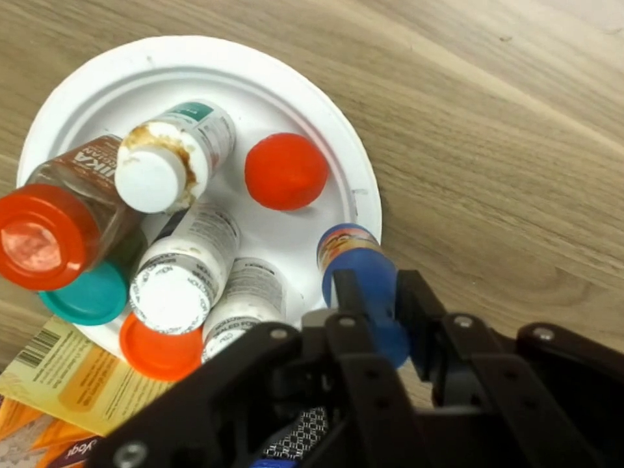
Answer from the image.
From this vantage point, how far off is the plate at (x=185, y=49)?
[1] 117.6 cm [2] 53.6 cm [3] 24.4 cm
[3]

How far from the camera would you say the point at (x=580, y=209) is?
[1] 15.0 cm [2] 29.8 cm
[2]

Which sits in front relative to the camera, the point at (x=180, y=116) or the point at (x=455, y=181)?
[1] the point at (x=455, y=181) [2] the point at (x=180, y=116)
[2]

